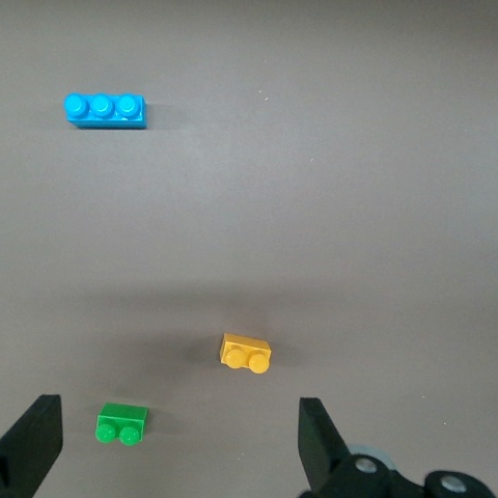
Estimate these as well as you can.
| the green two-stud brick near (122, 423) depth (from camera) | 533 mm |
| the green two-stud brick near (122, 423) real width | 67 mm |
